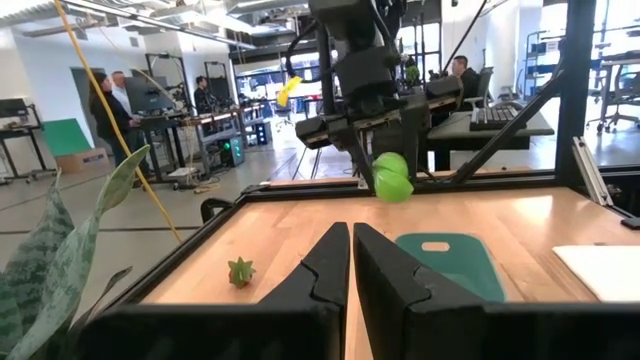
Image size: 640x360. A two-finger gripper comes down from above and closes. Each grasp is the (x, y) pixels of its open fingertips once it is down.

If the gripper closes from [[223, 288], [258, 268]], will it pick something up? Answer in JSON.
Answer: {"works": true}

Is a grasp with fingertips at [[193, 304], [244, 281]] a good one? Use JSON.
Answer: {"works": false, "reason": "finger_hits_object"}

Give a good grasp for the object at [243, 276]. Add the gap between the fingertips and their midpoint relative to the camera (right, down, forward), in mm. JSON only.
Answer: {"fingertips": [[224, 283], [259, 274]], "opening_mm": 48, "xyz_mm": [-112, 133, 451]}

